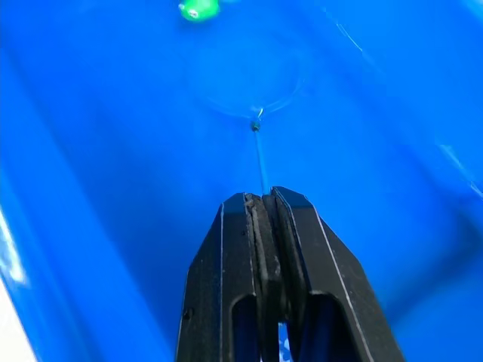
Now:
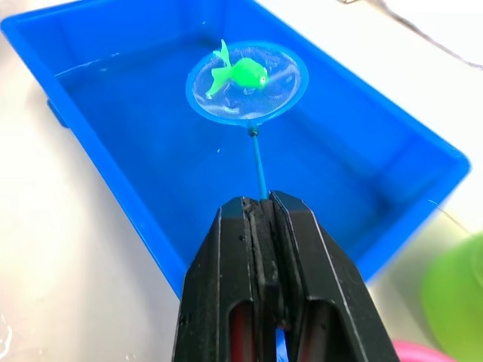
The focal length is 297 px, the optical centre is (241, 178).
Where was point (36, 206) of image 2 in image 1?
out of view
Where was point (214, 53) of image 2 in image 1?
out of view
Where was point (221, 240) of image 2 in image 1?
on the gripper
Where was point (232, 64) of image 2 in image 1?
out of view
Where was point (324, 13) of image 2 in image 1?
out of view
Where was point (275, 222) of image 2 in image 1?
on the gripper
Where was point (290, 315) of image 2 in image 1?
on the gripper
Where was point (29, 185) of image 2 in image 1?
out of view
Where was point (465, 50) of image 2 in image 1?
out of view
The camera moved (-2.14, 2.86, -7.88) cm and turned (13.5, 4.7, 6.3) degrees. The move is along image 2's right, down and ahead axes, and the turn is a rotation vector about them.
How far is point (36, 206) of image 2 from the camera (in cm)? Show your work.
Same point in image 1: out of view, so can't triangulate
Depth ≈ 22.8 cm
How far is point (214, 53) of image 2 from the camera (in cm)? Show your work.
Same point in image 1: out of view, so can't triangulate
Depth ≈ 19.8 cm
